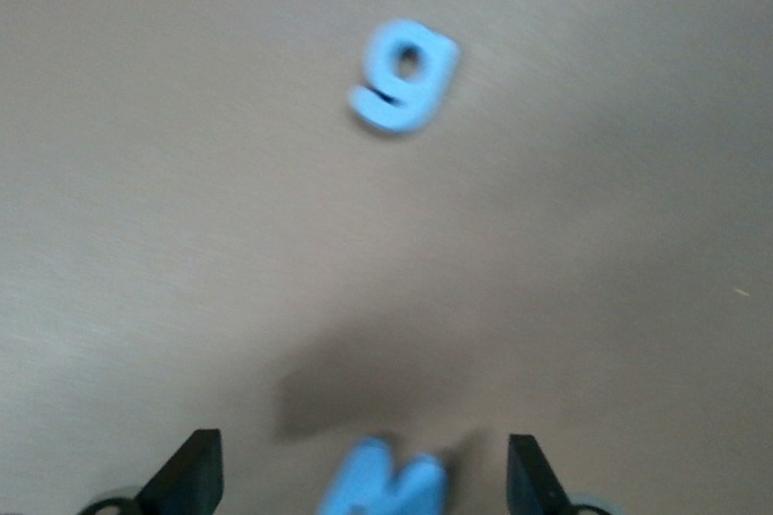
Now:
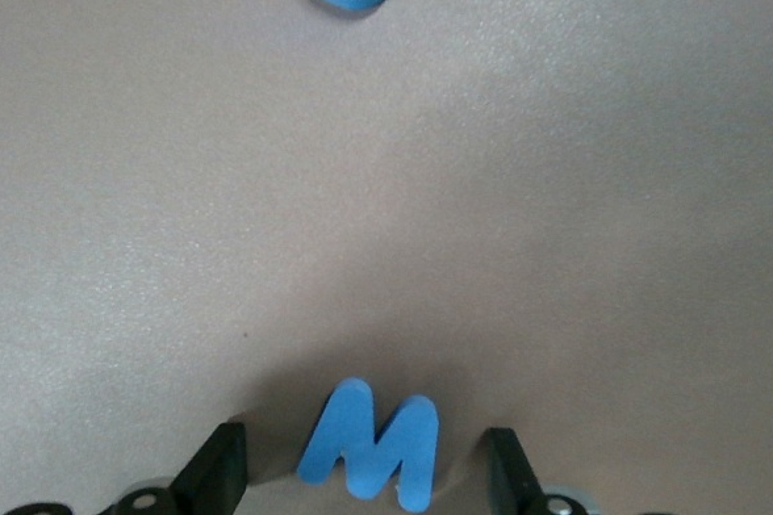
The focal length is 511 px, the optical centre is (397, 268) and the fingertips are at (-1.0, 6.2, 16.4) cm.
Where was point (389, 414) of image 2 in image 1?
[401, 469]
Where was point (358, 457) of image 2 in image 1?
[370, 505]
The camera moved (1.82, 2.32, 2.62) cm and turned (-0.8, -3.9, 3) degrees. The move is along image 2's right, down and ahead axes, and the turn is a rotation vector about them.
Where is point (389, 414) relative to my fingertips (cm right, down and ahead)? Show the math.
Same point in image 1: (401, 469)
Lens distortion: small
Corrected for the turn = (401, 469) rotated by (0.8, 3.9, -3) degrees = (446, 460)
Shift in x = 446 - 389 = 57 px
Pixels from centre = 446 - 397 = 49 px
Depth = (focal length * move right - pixels from centre * move ahead) / shift = (511 * 1.82 - 49 * 2.62) / 57 = (930.02 - 128.38) / 57 = 801.64 / 57 = 14.1 cm
Right of the camera = (x - centre x) * depth / focal length = (389 - 397) * 14.1 / 511 = -0.2 cm
Down from the camera = (y - centre y) * depth / focal length = (414 - 268) * 14.1 / 511 = 4.0 cm
Offset = (right, down, depth) - fingertips = (-0.2, 4.0, 14.1) - (-1.0, 6.2, 16.4) = (0.8, -2.2, -2.3) cm
Between the fingers? no
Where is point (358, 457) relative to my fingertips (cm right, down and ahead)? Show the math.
Same point in image 1: (370, 505)
Lens distortion: small
Corrected for the turn = (370, 505) rotated by (0.8, 3.9, -3) degrees = (417, 496)
Shift in x = 417 - 358 = 59 px
Pixels from centre = 417 - 397 = 20 px
Depth = (focal length * move right - pixels from centre * move ahead) / shift = (511 * 1.82 - 20 * 2.62) / 59 = (930.02 - 52.4) / 59 = 877.62 / 59 = 14.9 cm
Right of the camera = (x - centre x) * depth / focal length = (358 - 397) * 14.9 / 511 = -1.1 cm
Down from the camera = (y - centre y) * depth / focal length = (457 - 268) * 14.9 / 511 = 5.5 cm
Offset = (right, down, depth) - fingertips = (-1.1, 5.5, 14.9) - (-1.0, 6.2, 16.4) = (-0.1, -0.7, -1.5) cm
Between the fingers? yes
